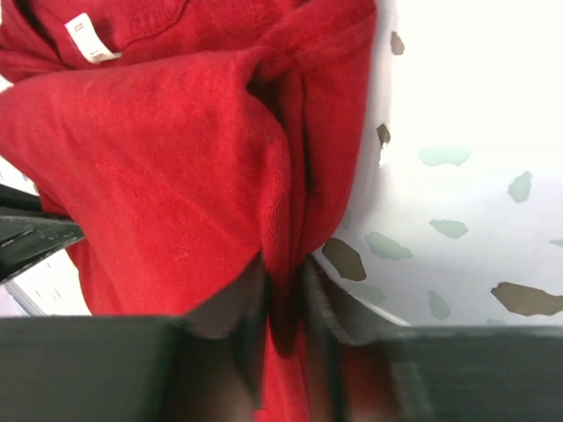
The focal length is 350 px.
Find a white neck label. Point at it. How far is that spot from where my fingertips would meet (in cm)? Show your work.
Where the fingertips would meet: at (285, 258), depth ≈ 14.9 cm
White neck label: at (81, 30), depth ≈ 17.1 cm
Forward = object depth − fingertip depth = 17.1 − 14.9 = 2.2 cm
Right of the fingertips ≈ -10.2 cm
Down from the fingertips ≈ -11.1 cm
Total distance = √(forward² + right² + down²) = √(2.2² + (-10.2)² + (-11.1)²) = 15.2 cm
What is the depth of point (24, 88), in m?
0.190
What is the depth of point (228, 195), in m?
0.130
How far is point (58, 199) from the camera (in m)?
0.242
